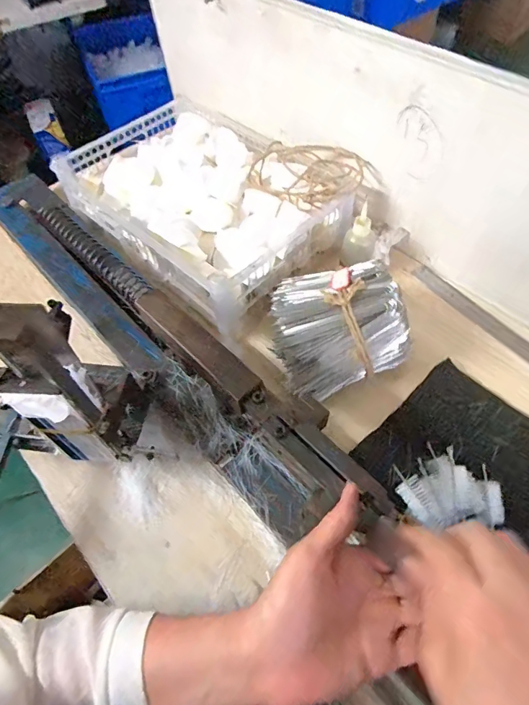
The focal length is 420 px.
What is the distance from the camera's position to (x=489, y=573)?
226 millimetres

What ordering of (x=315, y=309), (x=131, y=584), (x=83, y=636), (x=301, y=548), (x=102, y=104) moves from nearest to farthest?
(x=301, y=548), (x=83, y=636), (x=131, y=584), (x=315, y=309), (x=102, y=104)

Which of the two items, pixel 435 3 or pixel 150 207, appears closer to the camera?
pixel 150 207

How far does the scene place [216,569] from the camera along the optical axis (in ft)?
1.418

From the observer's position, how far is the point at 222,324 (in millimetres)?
551

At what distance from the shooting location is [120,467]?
49.4 cm

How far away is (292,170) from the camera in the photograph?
62.1 cm

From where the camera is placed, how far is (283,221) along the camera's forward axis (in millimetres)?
609

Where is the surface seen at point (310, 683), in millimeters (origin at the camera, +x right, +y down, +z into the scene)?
(28, 200, 255)

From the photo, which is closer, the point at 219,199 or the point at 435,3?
the point at 219,199

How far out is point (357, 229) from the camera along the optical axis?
579 millimetres

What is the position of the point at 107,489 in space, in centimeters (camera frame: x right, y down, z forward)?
(-17.9, 15.6, 47.8)

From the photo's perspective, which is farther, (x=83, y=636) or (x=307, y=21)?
(x=307, y=21)

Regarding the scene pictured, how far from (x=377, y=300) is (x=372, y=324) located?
0.028m

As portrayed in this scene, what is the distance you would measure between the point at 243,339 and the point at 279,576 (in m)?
0.364

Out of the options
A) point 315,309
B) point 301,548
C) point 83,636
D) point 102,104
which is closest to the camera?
point 301,548

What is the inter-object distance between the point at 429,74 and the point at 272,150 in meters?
0.232

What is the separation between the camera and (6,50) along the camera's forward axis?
1560 millimetres

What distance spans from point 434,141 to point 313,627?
0.540 metres

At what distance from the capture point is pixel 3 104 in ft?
5.687

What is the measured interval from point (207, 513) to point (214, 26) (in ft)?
2.402

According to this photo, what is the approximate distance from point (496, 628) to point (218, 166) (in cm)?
59.5

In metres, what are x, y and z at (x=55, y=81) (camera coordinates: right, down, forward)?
(-0.917, -1.190, 1.854)
